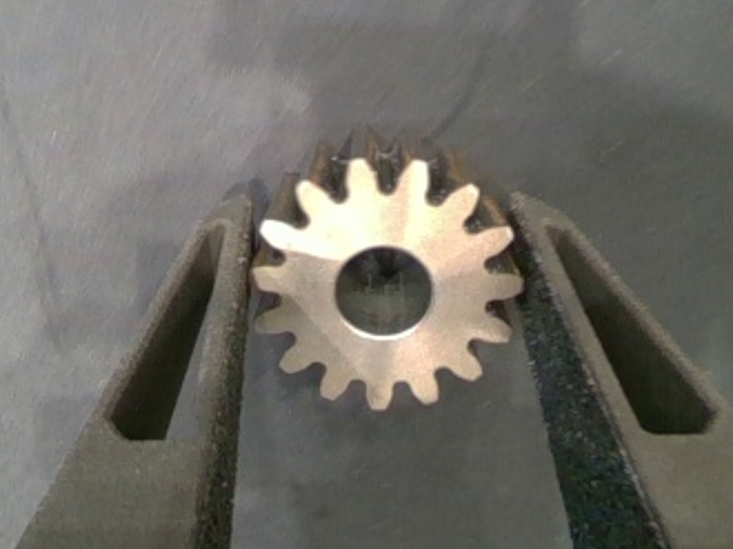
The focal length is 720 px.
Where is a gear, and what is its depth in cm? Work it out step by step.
Pixel: (383, 283)
Endpoints: (260, 255), (503, 299)
Size in the image = √((503 - 260)² + (299 - 255)²) = 247 px
Physical size ≈ 3.8 cm
Depth = focal length × physical size / size in the image = 720 × 3.8 / 247 = 11.1 cm
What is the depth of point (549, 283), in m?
0.095
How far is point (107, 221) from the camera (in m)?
0.140
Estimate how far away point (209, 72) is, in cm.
12.7
